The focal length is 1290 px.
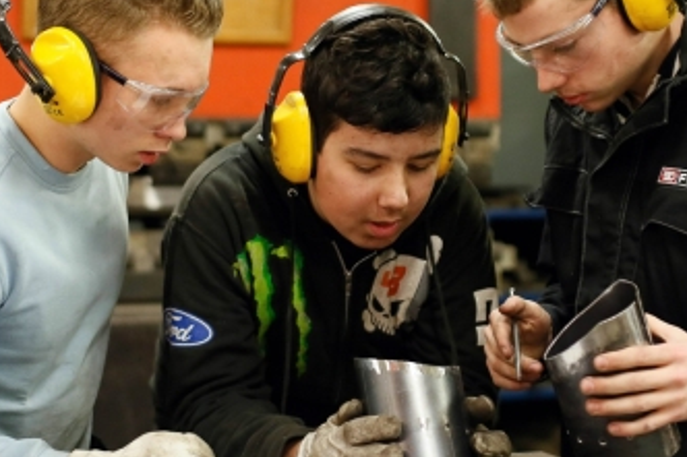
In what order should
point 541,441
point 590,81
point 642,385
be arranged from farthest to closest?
point 541,441 > point 590,81 > point 642,385

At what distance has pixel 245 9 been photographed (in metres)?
3.78

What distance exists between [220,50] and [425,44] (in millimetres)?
2029

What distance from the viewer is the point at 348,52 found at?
5.98 feet

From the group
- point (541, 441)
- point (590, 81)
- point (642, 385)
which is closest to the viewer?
point (642, 385)

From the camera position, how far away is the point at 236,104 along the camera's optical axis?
3.83 metres

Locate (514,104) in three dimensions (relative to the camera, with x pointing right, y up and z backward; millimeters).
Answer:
(804, 585, -6047)

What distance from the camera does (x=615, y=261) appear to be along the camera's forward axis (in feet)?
5.97

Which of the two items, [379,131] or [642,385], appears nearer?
[642,385]

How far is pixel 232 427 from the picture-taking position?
1.78 meters

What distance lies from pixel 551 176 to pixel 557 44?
309mm

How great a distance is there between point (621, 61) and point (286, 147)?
48 centimetres

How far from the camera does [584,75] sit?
1733 millimetres

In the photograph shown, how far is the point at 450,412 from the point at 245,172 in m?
0.55

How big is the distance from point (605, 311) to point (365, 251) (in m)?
0.55

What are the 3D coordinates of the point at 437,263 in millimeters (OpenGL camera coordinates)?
(147, -55, -2003)

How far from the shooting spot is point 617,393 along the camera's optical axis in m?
1.49

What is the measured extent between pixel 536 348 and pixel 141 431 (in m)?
1.94

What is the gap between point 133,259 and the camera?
12.2ft

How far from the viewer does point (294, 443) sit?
67.8 inches

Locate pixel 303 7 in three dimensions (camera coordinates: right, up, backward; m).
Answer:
(-0.12, 0.67, -3.89)

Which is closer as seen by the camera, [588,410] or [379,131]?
[588,410]
